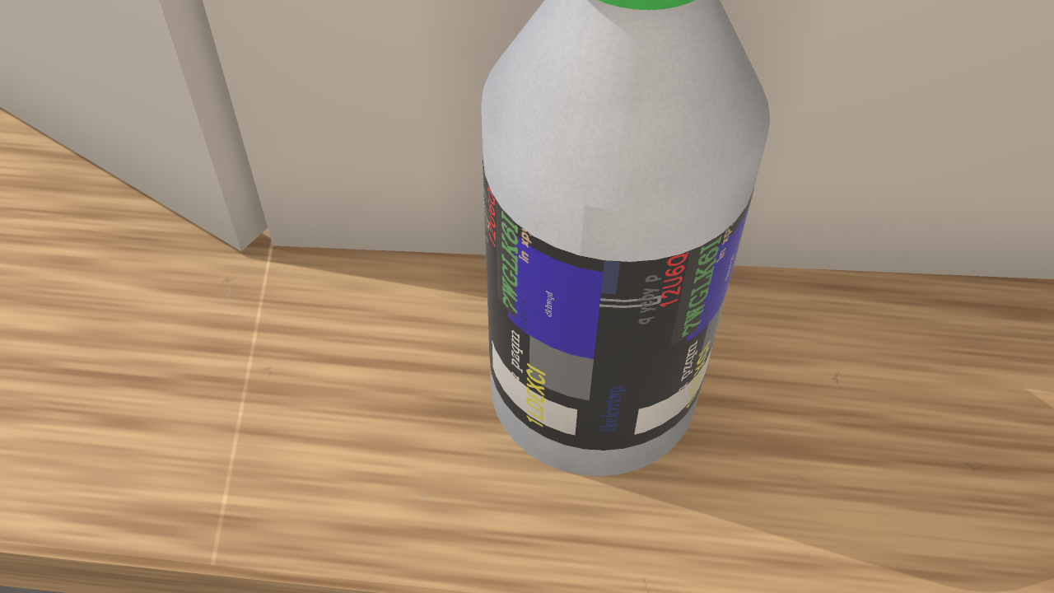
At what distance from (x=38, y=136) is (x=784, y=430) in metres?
0.277

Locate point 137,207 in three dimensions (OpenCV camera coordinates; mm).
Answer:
(-132, -30, 350)

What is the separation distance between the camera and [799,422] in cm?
30.1

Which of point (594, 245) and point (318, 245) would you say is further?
point (318, 245)

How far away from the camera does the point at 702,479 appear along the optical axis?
0.290 meters

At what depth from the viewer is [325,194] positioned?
31.9cm

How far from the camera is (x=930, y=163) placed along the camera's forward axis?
29.6 cm

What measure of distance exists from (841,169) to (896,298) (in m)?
0.054

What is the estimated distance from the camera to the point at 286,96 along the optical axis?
0.288 meters

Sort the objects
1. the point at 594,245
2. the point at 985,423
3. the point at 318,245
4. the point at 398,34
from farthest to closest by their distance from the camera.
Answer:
the point at 318,245 → the point at 985,423 → the point at 398,34 → the point at 594,245

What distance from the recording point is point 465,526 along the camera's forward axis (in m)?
0.280

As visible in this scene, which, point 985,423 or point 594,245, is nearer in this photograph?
point 594,245

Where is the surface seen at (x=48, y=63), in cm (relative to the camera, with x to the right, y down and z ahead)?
(-15.0, -7.3, 32.3)

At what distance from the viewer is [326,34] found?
270 millimetres

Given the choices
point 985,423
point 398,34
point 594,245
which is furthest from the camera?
point 985,423

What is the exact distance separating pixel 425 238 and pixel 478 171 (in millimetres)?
36

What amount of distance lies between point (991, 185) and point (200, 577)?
24.9 cm

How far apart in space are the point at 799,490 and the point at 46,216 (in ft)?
0.846

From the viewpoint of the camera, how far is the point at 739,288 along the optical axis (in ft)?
1.086

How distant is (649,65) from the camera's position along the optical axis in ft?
0.626

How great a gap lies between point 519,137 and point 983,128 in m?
0.150

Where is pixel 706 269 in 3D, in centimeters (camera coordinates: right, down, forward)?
(4.0, -0.6, 22.7)

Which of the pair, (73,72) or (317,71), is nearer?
(317,71)
